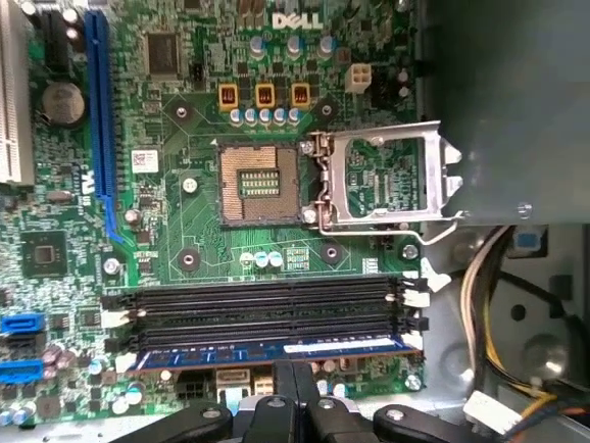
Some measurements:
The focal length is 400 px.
### Reading the photo as a north-up map, which of the ram or the CPU socket would you reach first when walking in from its southern edge?
the ram

### If you cropped rows off the top of the photo one at a time, which of the ram or the CPU socket would disappear first?
the CPU socket

